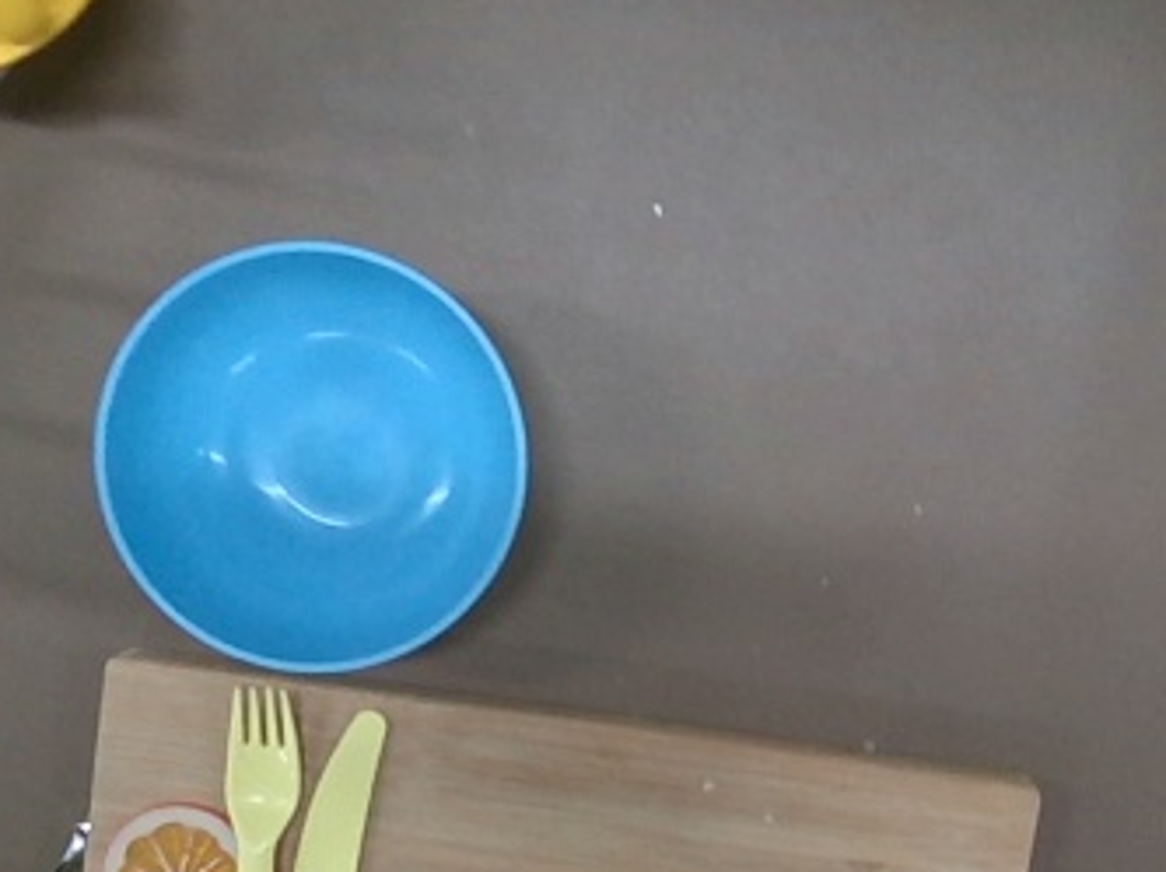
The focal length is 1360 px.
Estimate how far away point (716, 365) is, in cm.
47.3
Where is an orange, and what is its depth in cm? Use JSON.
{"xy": [169, 870], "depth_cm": 47.2}
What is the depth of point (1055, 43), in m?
0.46
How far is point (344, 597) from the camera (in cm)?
45.1
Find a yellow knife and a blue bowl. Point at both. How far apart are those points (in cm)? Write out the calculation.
Yellow knife: at (330, 842), depth ≈ 47.1 cm
Blue bowl: at (309, 425), depth ≈ 45.9 cm
Gap in the image plane ≈ 14.4 cm
Depth gap = 47.1 - 45.9 = 1.2 cm
Distance = √(gap in the image plane² + depth gap²) = √(14.4² + 1.2²) = 14.4 cm
